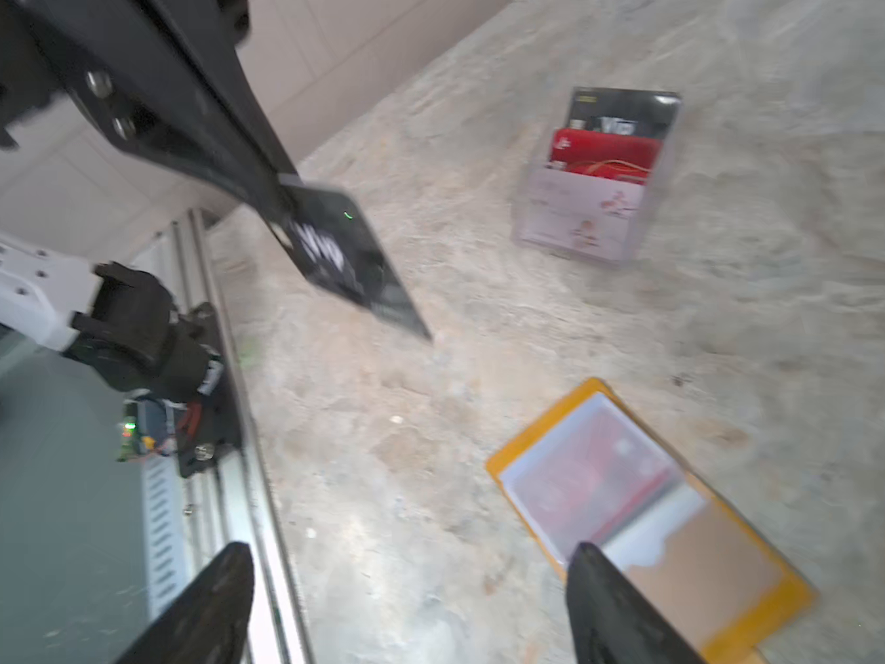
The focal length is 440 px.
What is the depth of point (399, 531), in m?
0.340
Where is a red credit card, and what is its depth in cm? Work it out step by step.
Location: (590, 153)
Edges: (551, 146), (654, 162)
Size in pixels = sqrt((654 - 551)^2 + (162 - 146)^2) = 104 px
Physical size ≈ 8.4 cm
Distance from the camera = focal length * physical size / size in pixels = 440 * 8.4 / 104 = 35.5 cm
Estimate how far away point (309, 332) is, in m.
0.475
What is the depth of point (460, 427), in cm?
36.1
